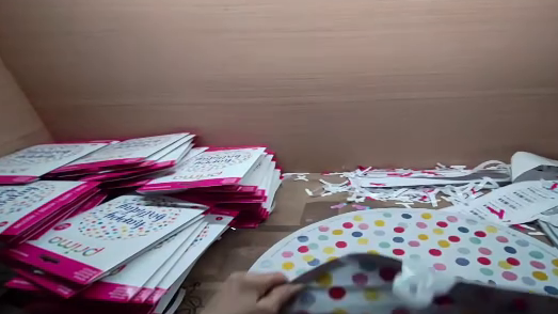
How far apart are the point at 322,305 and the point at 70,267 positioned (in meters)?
0.261

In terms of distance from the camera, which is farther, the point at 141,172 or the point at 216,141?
the point at 216,141

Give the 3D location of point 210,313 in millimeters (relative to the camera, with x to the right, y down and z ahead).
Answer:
(-53, 164, 262)

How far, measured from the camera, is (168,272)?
39.2 centimetres

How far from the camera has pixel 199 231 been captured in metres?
0.457

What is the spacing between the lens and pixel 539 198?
50.7cm

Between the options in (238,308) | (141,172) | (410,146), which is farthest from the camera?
(410,146)

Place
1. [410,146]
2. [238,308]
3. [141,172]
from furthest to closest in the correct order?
[410,146]
[141,172]
[238,308]

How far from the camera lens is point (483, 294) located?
268 millimetres

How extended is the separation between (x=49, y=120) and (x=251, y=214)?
46.1 cm

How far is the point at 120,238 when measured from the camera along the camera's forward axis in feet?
1.349

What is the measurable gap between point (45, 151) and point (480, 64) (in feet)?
2.546

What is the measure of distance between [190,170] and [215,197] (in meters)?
0.065

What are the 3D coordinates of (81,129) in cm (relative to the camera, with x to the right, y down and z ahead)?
(-36.6, -6.6, 70.5)

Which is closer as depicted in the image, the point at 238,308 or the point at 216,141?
the point at 238,308

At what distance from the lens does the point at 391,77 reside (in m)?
0.609

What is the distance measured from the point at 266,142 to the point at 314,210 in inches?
8.45

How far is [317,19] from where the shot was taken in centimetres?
57.5

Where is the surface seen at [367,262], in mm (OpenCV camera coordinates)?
(88, 139, 313)

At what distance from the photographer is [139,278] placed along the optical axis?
1.218 ft

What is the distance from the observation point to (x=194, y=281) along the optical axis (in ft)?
1.390

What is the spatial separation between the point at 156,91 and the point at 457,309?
25.21 inches
